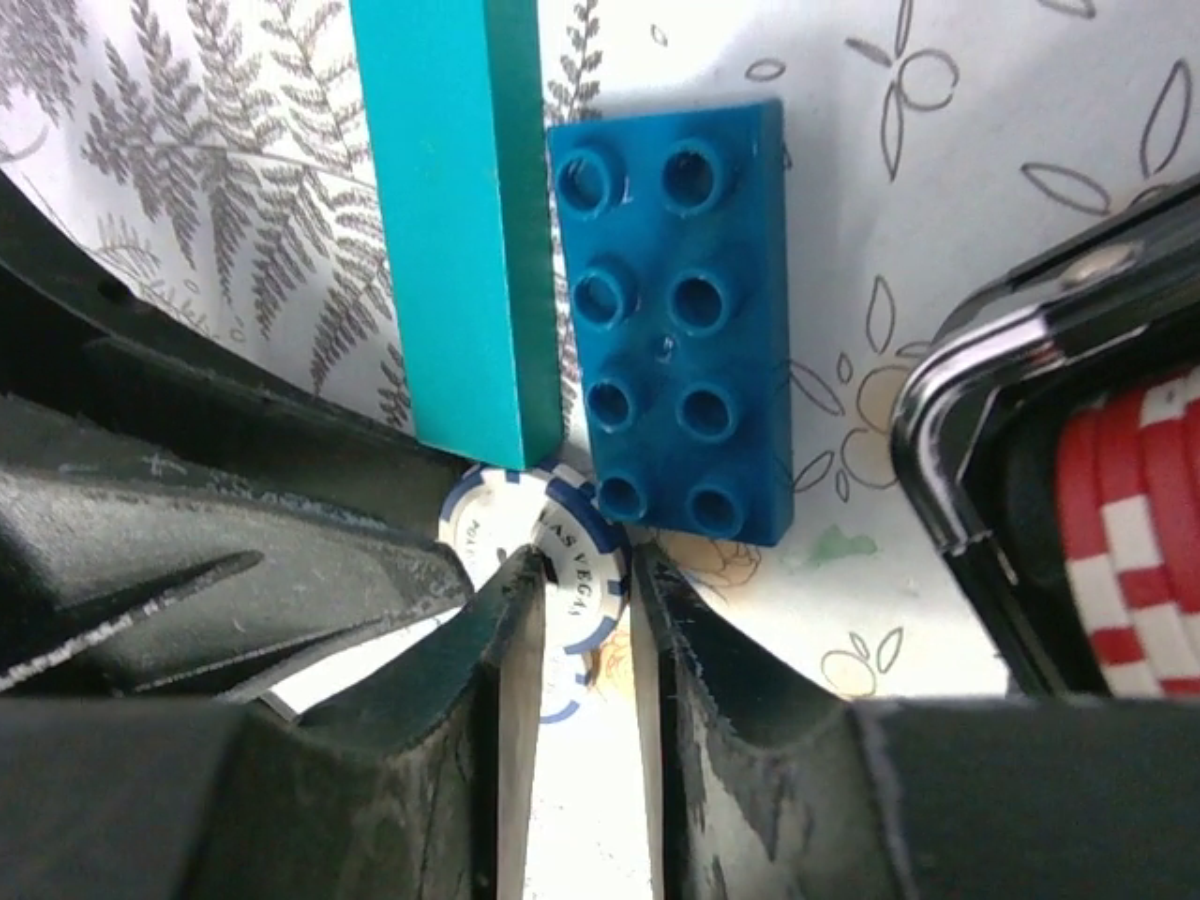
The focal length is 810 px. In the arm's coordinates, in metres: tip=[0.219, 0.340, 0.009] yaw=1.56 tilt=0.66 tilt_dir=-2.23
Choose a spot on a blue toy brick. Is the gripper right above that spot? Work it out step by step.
Blue toy brick: at (664, 179)
Spot straight below the gripper: (588, 558)
Gap right in the image ≈ 0.015 m
Gap up in the image ≈ 0.069 m
Image right, in the arm's axes = (cos(yaw), sin(yaw)) = (cos(1.56), sin(1.56)) = (0.011, 1.000)
Image up, in the arm's axes = (-sin(yaw), cos(yaw)) = (-1.000, 0.011)
Move = gap right * image right + gap up * image up = 0.015 * (0.011, 1.000) + 0.069 * (-1.000, 0.011) = (-0.069, 0.016) m
Goal = tip + move = (0.219, 0.340) + (-0.069, 0.016) = (0.150, 0.356) m
Distance to move = sqrt((-0.069)^2 + 0.016^2) = 0.071 m
Lined up (within 0.02 m)? 0.071 >= 0.02, so no
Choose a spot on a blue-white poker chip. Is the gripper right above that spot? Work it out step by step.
Blue-white poker chip: at (510, 507)
Spot straight below the gripper: (588, 558)
Gap right in the image ≈ -0.014 m
Gap up in the image ≈ 0.010 m
Image right, in the arm's axes = (cos(yaw), sin(yaw)) = (cos(1.56), sin(1.56)) = (0.011, 1.000)
Image up, in the arm's axes = (-sin(yaw), cos(yaw)) = (-1.000, 0.011)
Move = gap right * image right + gap up * image up = -0.014 * (0.011, 1.000) + 0.010 * (-1.000, 0.011) = (-0.010, -0.014) m
Goal = tip + move = (0.219, 0.340) + (-0.010, -0.014) = (0.209, 0.326) m
Distance to move = sqrt((-0.010)^2 + (-0.014)^2) = 0.017 m
Lined up (within 0.02 m)? 0.017 < 0.02, so yes
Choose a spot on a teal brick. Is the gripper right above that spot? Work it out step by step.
Teal brick: at (449, 51)
Spot straight below the gripper: (588, 558)
Gap right in the image ≈ -0.018 m
Gap up in the image ≈ 0.084 m
Image right, in the arm's axes = (cos(yaw), sin(yaw)) = (cos(1.56), sin(1.56)) = (0.011, 1.000)
Image up, in the arm's axes = (-sin(yaw), cos(yaw)) = (-1.000, 0.011)
Move = gap right * image right + gap up * image up = -0.018 * (0.011, 1.000) + 0.084 * (-1.000, 0.011) = (-0.084, -0.017) m
Goal = tip + move = (0.219, 0.340) + (-0.084, -0.017) = (0.135, 0.323) m
Distance to move = sqrt((-0.084)^2 + (-0.017)^2) = 0.086 m
Lined up (within 0.02 m)? 0.086 >= 0.02, so no
